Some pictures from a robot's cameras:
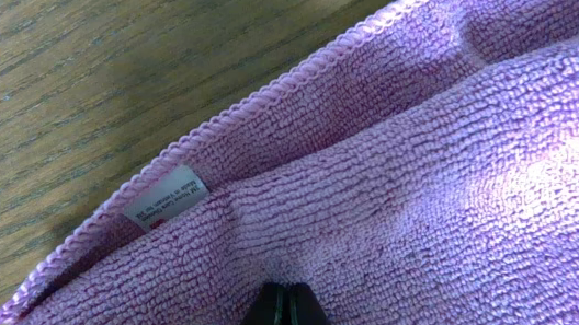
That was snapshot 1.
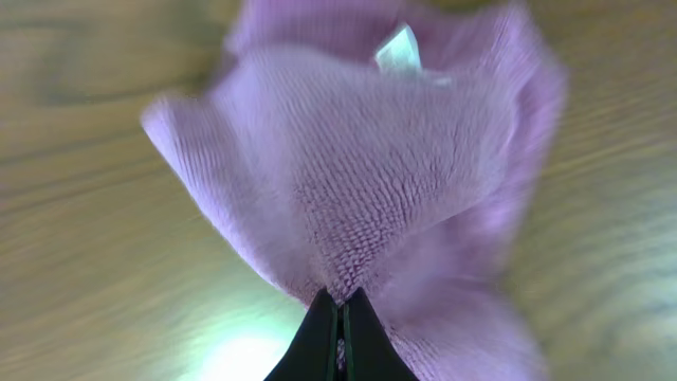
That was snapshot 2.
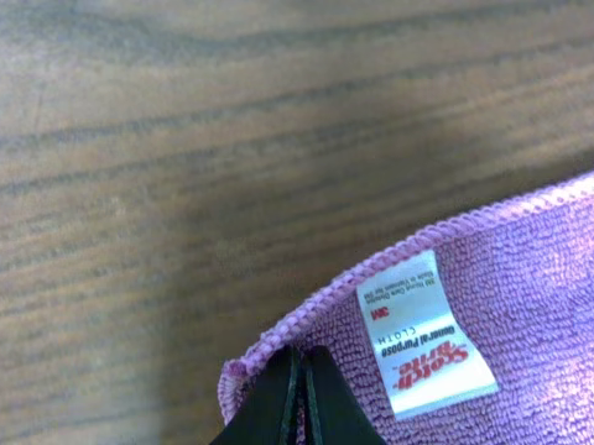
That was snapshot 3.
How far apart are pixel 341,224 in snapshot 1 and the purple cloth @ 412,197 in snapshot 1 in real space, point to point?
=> 18 mm.
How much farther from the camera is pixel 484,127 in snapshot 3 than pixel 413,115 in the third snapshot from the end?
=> 20 mm.
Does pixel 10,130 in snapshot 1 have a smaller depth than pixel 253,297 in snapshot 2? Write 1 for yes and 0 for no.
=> 1
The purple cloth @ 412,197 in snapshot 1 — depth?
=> 83 mm.
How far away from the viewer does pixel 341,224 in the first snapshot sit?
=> 84 mm.
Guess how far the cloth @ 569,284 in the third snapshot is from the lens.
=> 96 mm.
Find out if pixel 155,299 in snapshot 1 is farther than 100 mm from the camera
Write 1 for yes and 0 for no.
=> 0
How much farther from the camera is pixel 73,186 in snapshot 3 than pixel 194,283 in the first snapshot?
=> 25 mm.
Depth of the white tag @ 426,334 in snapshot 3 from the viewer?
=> 98 mm.
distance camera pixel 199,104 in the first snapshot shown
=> 96 mm.
